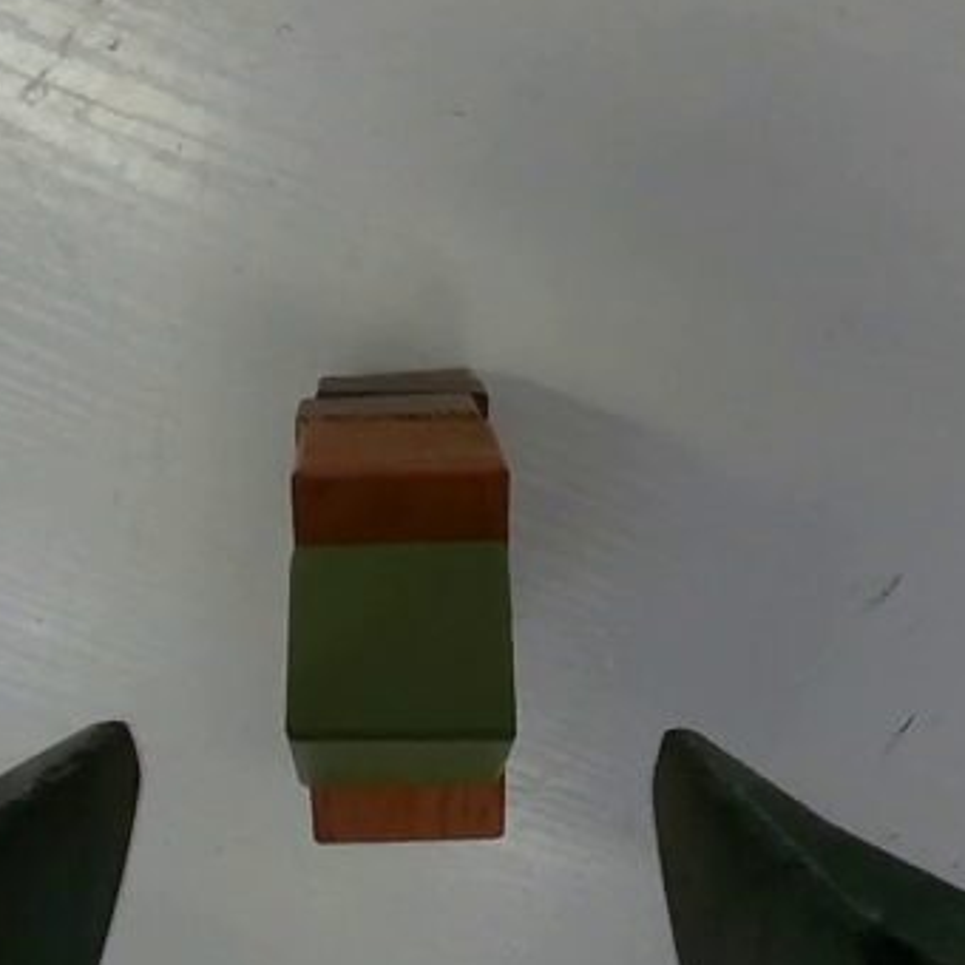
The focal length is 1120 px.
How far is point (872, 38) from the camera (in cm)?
19.9
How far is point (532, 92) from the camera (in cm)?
20.0
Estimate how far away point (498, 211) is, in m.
0.207
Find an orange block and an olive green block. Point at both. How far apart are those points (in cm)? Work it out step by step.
Orange block: at (356, 815), depth ≈ 16.8 cm
Olive green block: at (398, 625), depth ≈ 15.2 cm
Gap across the image ≈ 3.0 cm
Depth gap = 16.8 − 15.2 = 1.6 cm
Distance = √(gap across the image² + depth gap²) = √(3.0² + 1.6²) = 3.4 cm
